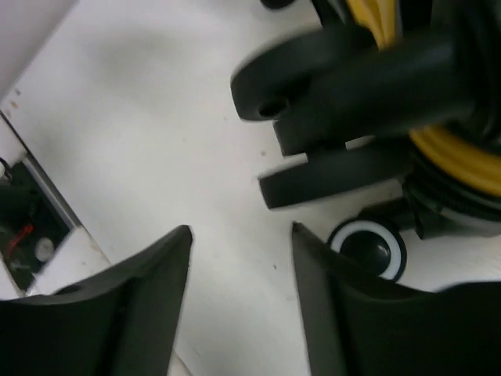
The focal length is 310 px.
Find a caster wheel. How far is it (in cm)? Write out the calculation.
Pixel: (369, 242)
Endpoints: (340, 225), (405, 263)
Span in pixels = √((405 - 340)² + (263 - 225)²) = 75 px
Real span ≈ 5.1 cm
Distance from the camera = focal length × real span / span in pixels = 310 × 5.1 / 75 = 21.1 cm
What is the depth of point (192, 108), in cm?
37.9
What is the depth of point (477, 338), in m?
0.032
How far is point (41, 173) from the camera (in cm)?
46.0
